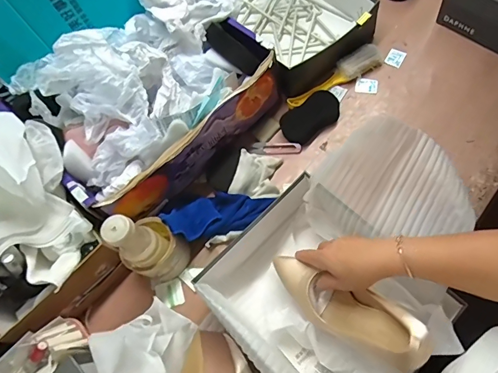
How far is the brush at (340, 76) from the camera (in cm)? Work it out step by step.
Edges: (286, 101), (379, 51)
Actual size across the view ~ 21.9 cm
Size in the image = sqrt((379 - 286)**2 + (101 - 51)**2) = 106 px
Focal length ~ 390 px
Depth = focal length * actual size / size in the image = 390 * 21.9 / 106 = 80.6 cm
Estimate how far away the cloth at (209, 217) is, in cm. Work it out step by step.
Edges: (169, 229), (275, 198)
Actual size across the view ~ 19.1 cm
Size in the image = sqrt((275 - 169)**2 + (229 - 198)**2) = 110 px
Depth = focal length * actual size / size in the image = 390 * 19.1 / 110 = 67.7 cm
